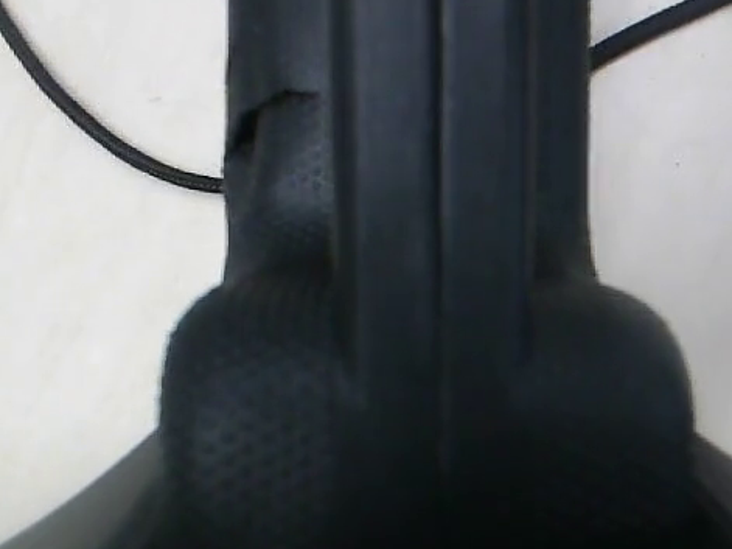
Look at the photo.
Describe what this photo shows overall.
A large dark object with raised ridges down its middle and dotted texture on parts of its sides fills the center of the view. A thin black cable runs in from the upper left, and another dark cable or cord is at the upper right. The surface behind is plain and off-white.
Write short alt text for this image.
Close-up of a ridged, dark object over a pale surface, with dark cords on either side.
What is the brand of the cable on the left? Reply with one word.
Unknown
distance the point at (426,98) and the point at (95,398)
285 mm.
